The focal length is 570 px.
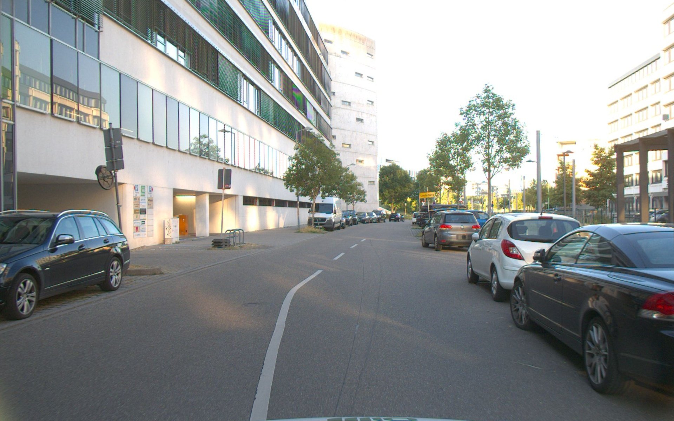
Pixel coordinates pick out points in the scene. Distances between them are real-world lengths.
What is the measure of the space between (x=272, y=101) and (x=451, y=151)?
1532 centimetres

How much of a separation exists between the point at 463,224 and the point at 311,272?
8.84m

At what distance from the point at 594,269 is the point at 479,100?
22584 mm

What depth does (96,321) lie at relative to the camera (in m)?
8.14

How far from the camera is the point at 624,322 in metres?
4.57

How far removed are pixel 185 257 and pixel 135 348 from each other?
12.3 meters

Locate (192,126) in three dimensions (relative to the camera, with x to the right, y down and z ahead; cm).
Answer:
(-737, -377, 2791)

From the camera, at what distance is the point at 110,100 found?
19971 mm

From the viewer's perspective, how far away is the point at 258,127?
1604 inches

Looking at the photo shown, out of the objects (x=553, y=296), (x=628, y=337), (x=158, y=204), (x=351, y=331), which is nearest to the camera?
(x=628, y=337)

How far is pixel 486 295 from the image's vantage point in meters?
10.5

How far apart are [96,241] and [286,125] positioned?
1628 inches

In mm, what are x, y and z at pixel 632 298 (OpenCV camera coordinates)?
(2301, 691, 4507)

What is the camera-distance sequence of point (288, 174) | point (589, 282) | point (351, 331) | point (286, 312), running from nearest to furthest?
point (589, 282), point (351, 331), point (286, 312), point (288, 174)

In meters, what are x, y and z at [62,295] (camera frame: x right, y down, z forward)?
(-4.32, 1.30, 8.75)

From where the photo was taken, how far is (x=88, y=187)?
70.9 ft

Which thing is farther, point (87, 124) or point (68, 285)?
point (87, 124)

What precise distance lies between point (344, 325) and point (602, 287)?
3.66 m

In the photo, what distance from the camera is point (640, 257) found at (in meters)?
4.92

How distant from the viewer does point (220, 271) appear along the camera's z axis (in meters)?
14.4

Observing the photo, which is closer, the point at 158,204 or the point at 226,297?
the point at 226,297

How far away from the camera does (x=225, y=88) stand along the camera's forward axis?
32979mm

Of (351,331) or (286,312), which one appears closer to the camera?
(351,331)
